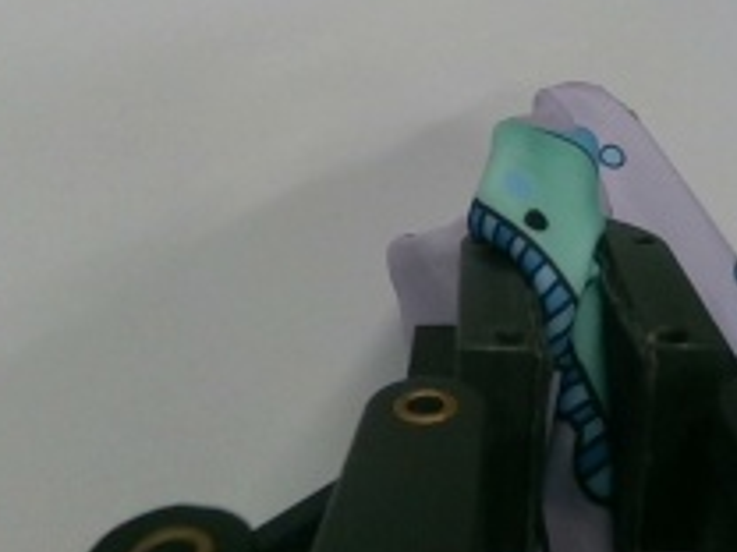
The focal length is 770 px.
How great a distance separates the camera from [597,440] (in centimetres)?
8.8

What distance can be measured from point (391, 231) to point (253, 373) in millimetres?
50

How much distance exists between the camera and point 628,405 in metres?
0.080

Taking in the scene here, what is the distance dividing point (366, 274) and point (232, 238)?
1.32 inches

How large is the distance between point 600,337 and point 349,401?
0.091m

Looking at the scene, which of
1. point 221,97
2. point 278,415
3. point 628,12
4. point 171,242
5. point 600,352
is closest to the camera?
point 600,352

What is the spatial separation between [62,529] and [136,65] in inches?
4.80

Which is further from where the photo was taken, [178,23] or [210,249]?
[178,23]

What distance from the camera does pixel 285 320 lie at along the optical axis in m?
0.183

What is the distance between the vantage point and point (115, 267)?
0.186 meters

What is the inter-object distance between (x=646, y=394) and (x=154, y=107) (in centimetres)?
16.9

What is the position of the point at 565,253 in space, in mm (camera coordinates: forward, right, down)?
(95, 25, -3)

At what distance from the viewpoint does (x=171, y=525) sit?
0.066 m

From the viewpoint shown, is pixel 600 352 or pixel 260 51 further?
pixel 260 51

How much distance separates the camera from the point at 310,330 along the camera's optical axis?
0.597ft

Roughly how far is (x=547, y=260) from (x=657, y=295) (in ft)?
0.050

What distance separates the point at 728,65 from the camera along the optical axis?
0.252 metres

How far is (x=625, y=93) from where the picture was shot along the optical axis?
23.7 centimetres

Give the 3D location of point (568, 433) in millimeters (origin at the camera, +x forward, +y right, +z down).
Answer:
(90, 24, 19)

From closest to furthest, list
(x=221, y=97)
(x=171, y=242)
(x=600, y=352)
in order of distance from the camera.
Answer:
(x=600, y=352) < (x=171, y=242) < (x=221, y=97)

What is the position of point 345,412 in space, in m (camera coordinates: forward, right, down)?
(0.172, -0.004, 0.030)

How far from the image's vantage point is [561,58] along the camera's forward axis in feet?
0.792
